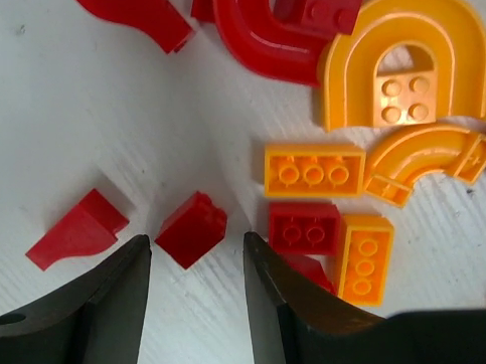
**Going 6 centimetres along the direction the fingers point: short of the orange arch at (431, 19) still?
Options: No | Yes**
No

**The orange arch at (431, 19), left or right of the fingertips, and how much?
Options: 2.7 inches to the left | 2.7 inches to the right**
2.7 inches to the right

